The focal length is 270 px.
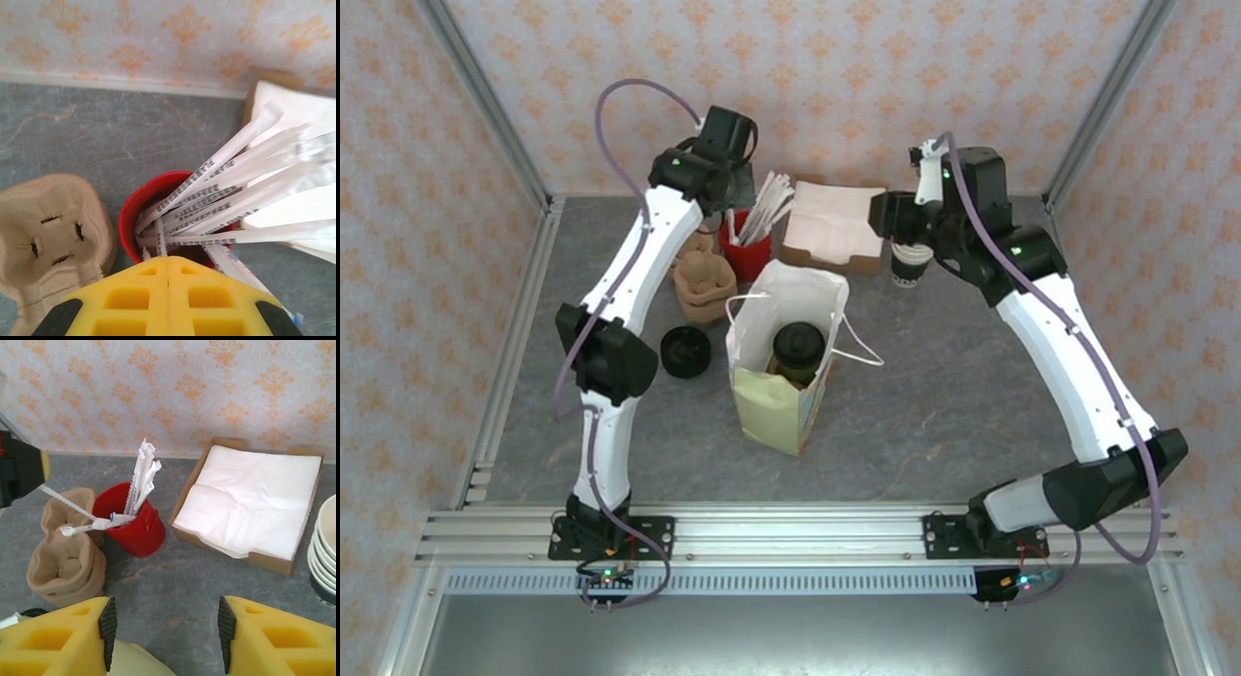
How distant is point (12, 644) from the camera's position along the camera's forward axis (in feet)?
0.204

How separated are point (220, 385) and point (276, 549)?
0.288 metres

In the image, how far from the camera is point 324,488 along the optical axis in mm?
484

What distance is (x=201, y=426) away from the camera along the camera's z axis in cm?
56.3

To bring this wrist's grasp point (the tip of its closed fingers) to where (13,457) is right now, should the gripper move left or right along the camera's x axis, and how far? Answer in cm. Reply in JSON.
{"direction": "left", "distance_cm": 14.2}

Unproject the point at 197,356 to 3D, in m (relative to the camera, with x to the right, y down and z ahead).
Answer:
(0.047, -0.246, 0.440)

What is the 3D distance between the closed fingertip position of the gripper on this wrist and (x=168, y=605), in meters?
0.387

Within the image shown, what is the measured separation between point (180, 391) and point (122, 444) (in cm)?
23.7

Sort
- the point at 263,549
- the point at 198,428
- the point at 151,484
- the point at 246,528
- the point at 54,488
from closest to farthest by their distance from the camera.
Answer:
1. the point at 151,484
2. the point at 263,549
3. the point at 246,528
4. the point at 198,428
5. the point at 54,488

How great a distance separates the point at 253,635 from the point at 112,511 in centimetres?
46.2

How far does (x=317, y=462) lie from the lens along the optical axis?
460 mm

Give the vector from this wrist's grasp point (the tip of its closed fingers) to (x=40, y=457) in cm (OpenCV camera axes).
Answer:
(-13.6, -8.9, 19.5)

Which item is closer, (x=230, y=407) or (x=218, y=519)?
(x=218, y=519)

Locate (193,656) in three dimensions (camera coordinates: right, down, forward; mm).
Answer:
(38, 220, 407)

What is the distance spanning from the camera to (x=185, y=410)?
1.774ft

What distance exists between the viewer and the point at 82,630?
0.068 metres

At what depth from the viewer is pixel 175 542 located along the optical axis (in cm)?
51.8

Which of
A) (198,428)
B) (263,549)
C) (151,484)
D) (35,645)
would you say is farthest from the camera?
(198,428)

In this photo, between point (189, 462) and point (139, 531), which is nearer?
point (139, 531)

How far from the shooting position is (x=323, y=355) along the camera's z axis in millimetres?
382

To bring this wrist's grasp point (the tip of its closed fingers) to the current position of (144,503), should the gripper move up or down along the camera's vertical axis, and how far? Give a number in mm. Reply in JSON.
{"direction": "up", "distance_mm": 42}

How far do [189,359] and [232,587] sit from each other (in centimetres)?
38.0

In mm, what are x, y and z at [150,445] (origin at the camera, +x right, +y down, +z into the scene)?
(-25, -86, 375)

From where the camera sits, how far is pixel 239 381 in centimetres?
45.4

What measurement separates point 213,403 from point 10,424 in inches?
23.50

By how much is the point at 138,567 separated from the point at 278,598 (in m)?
0.244

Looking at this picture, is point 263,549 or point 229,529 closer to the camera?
point 263,549
